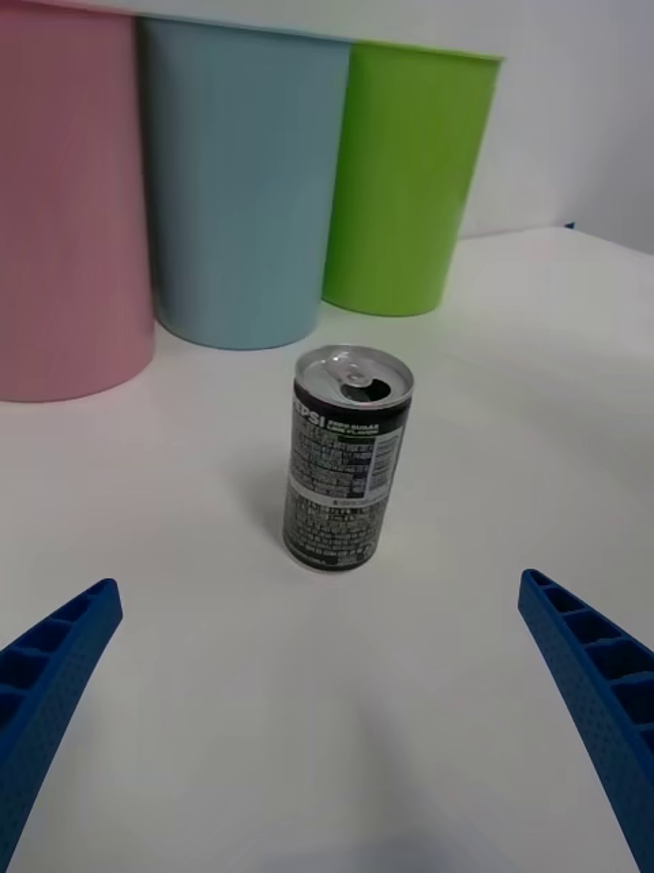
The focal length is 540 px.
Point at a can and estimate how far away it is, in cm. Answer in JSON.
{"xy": [344, 457], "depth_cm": 22.5}
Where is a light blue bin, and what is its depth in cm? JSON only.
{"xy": [240, 190], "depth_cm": 37.7}
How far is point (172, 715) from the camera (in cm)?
20.5
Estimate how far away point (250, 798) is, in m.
0.18
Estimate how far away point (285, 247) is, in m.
0.41
